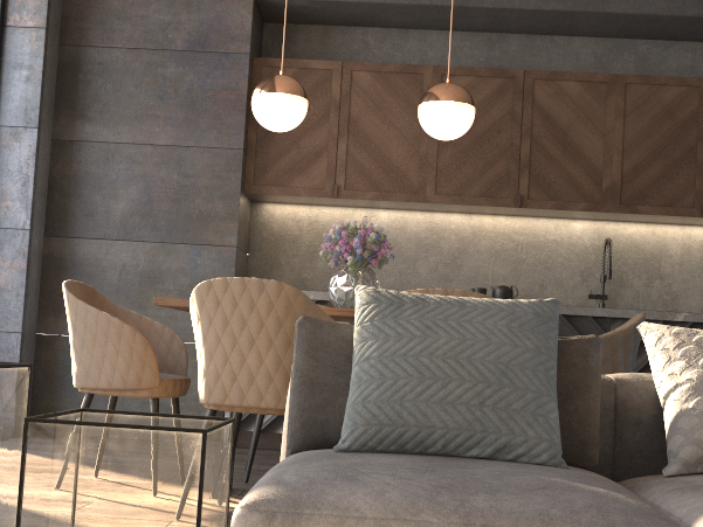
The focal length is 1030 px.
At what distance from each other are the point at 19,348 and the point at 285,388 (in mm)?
3004

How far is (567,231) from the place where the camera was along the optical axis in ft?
22.0

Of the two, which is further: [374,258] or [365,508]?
[374,258]

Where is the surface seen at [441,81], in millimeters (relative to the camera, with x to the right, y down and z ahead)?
(560, -1135, 6463)

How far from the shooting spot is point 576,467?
2.44 m

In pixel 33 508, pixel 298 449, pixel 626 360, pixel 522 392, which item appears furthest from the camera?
pixel 626 360

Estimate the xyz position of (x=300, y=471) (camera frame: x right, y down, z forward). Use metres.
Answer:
(-0.10, 0.42, 2.05)

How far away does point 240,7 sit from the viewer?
6.41 meters

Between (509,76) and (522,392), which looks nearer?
(522,392)

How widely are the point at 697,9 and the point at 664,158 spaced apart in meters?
0.91

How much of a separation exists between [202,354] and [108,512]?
2.74 metres

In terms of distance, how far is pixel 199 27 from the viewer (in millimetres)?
6410

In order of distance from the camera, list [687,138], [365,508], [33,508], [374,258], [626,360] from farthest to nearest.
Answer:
1. [687,138]
2. [374,258]
3. [626,360]
4. [365,508]
5. [33,508]

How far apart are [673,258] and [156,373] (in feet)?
12.7

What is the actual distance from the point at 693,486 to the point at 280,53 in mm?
5156

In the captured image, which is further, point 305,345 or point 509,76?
point 509,76

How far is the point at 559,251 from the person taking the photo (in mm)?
6682

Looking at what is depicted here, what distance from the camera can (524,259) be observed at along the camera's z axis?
669 centimetres

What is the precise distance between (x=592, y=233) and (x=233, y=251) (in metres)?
2.31

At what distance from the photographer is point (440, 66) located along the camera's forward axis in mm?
6466

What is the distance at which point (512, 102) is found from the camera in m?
6.43

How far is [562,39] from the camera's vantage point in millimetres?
6807

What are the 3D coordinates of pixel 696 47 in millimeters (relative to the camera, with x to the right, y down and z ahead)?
(2242, -1405, 6767)
